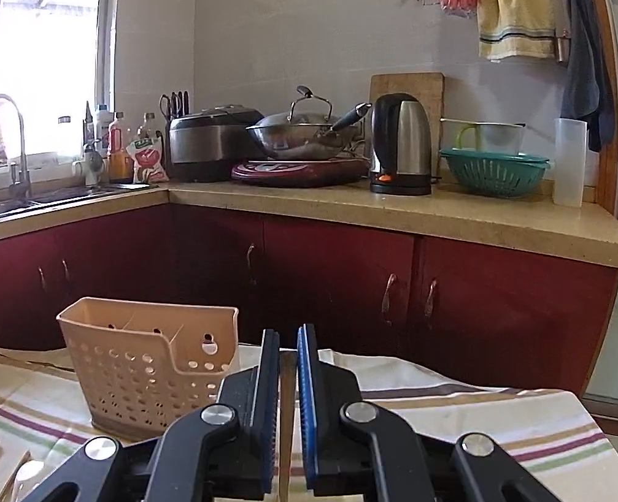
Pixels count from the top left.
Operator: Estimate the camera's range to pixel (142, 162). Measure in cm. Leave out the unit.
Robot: 120.9
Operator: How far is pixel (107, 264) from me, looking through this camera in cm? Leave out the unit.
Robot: 89.1
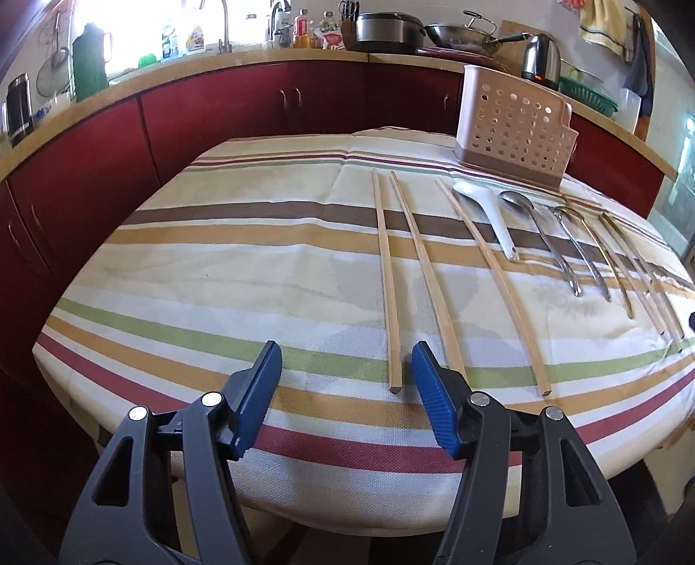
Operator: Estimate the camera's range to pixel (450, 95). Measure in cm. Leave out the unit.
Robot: 67.3
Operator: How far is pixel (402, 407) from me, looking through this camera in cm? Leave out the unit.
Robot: 10.9
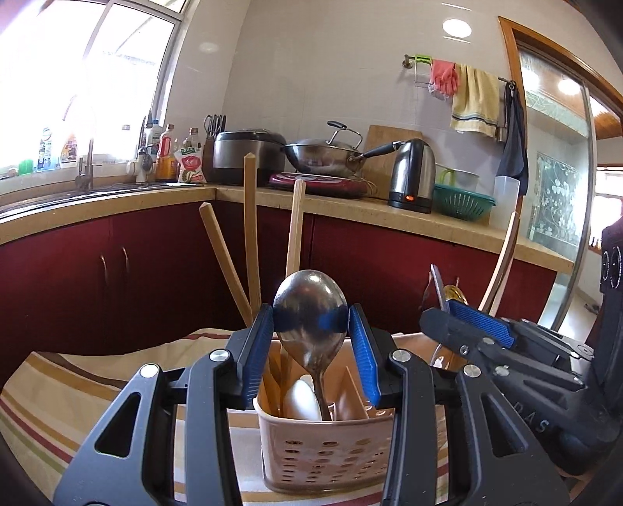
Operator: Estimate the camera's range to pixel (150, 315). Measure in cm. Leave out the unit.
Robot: 55.6
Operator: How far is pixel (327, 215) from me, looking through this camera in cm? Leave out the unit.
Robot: 60.8
